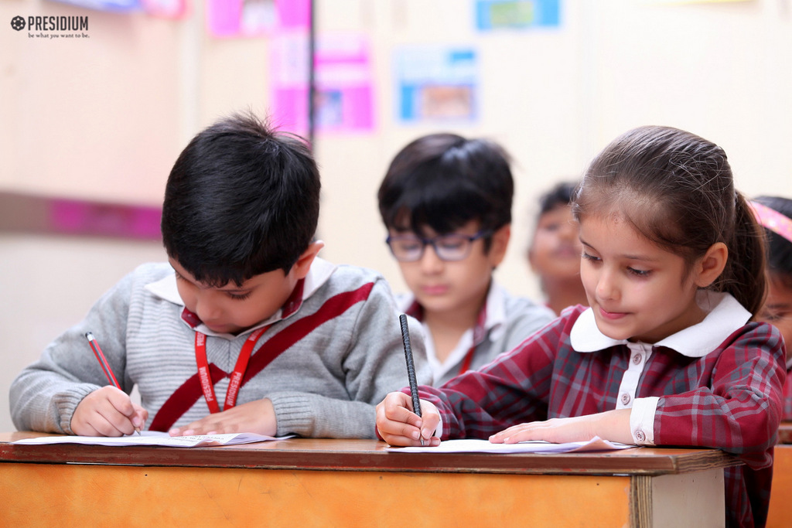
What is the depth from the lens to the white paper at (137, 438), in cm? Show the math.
Edges: (13, 443), (294, 436)
True size across the line of sight ~ 33.5 cm
Apparent size = sqrt((294 - 13)**2 + (443 - 436)**2) = 281 px
Focal length ~ 2680 px
Distance = focal length * true size / apparent size = 2680 * 33.5 / 281 = 319.5 cm
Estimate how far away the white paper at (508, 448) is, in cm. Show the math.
Edges: (388, 447), (632, 445)
True size across the line of sight ~ 27.9 cm
Apparent size = sqrt((632 - 388)**2 + (447 - 445)**2) = 244 px
Distance = focal length * true size / apparent size = 2680 * 27.9 / 244 = 306.4 cm
